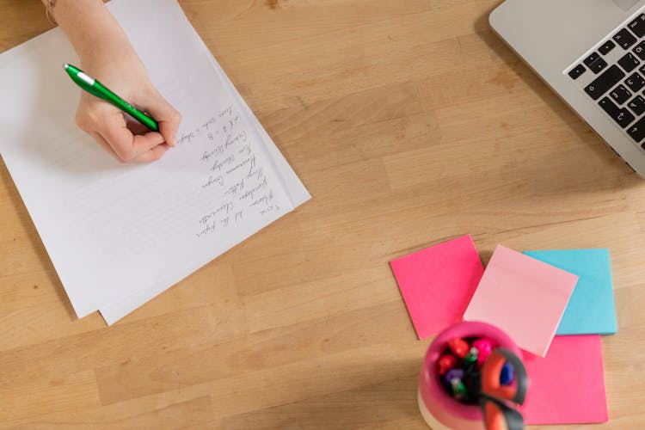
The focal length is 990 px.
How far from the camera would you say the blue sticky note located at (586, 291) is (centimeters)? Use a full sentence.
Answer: The blue sticky note located at (586, 291) lies at roughly 88.2 cm from the camera.
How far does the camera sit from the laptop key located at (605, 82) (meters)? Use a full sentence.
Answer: The camera is separated from the laptop key located at (605, 82) by 0.898 m.
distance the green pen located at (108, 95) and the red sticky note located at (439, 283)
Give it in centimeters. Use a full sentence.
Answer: The green pen located at (108, 95) and the red sticky note located at (439, 283) are 33.4 cm apart.
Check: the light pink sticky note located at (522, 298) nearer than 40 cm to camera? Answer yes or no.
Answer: no
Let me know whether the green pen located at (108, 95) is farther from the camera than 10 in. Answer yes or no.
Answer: yes
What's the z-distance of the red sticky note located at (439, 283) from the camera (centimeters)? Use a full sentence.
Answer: The distance between the lens and the red sticky note located at (439, 283) is 89.1 cm.
